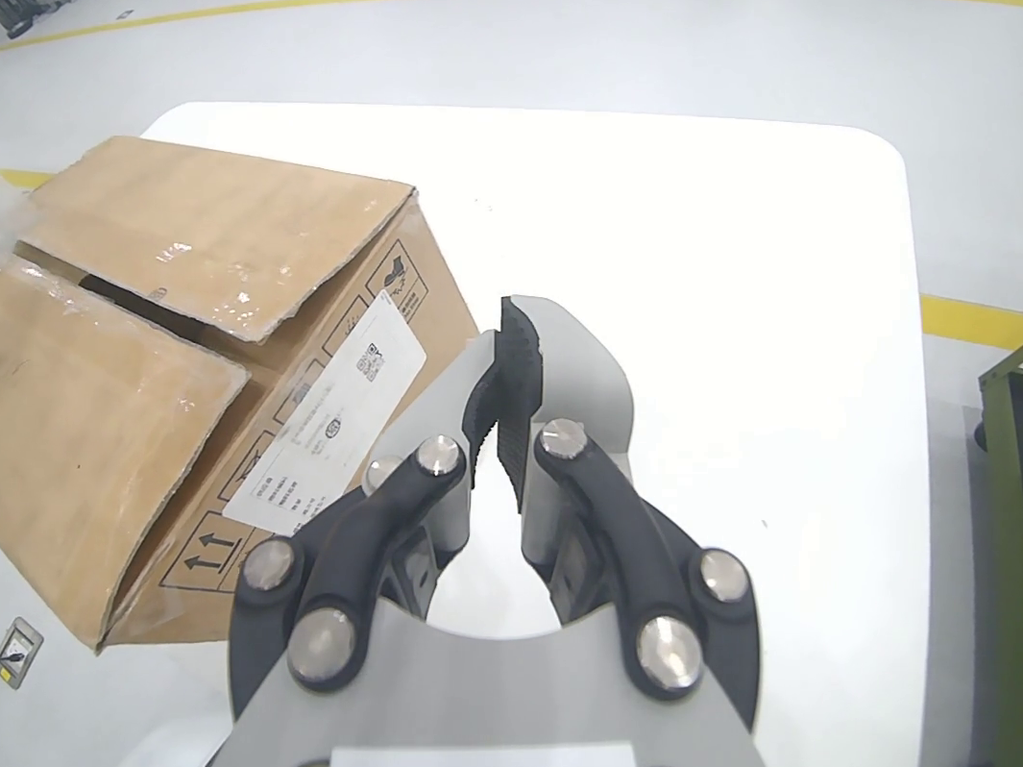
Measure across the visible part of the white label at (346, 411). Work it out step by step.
Actual size ≈ 12.9 cm
Opposite edges: (264, 527), (408, 327)
Apparent size = √((408 - 264)² + (527 - 327)²) = 246 px
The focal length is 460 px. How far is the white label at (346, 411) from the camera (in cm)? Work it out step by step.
Depth = focal length · actual size / apparent size = 460 · 12.9 / 246 = 24.1 cm
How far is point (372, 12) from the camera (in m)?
2.082
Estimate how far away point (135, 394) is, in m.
0.205
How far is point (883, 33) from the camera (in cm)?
140.9
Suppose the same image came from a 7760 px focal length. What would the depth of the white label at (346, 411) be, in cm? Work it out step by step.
Depth = focal length · actual size / apparent size = 7760 · 12.9 / 246 = 406.9 cm
